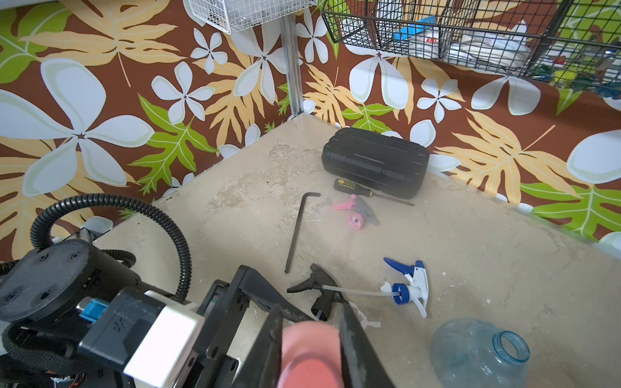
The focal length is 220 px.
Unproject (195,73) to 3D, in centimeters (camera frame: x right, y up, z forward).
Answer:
(-29.6, 29.3, 56.7)

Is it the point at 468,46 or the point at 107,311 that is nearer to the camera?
the point at 107,311

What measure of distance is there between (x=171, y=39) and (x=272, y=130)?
348 mm

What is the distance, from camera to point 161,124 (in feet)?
1.848

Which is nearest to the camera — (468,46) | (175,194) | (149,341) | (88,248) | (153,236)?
(149,341)

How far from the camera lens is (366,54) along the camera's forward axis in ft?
1.871

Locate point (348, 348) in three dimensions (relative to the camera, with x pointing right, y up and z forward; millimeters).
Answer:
(12, -44, 67)

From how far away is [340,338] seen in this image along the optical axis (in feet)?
0.245

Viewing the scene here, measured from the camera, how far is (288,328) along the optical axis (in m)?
0.080

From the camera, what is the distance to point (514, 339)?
226mm

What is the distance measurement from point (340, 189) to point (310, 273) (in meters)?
0.212

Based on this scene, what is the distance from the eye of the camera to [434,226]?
46.9cm

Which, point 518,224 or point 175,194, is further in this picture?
point 175,194

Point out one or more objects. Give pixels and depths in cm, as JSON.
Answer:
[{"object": "screwdriver", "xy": [353, 186], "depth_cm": 53.4}]

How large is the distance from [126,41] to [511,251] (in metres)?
0.867

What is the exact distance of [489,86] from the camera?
0.430 m

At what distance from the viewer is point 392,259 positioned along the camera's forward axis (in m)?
0.430

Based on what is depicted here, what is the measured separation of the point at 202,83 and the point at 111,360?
2.073 ft
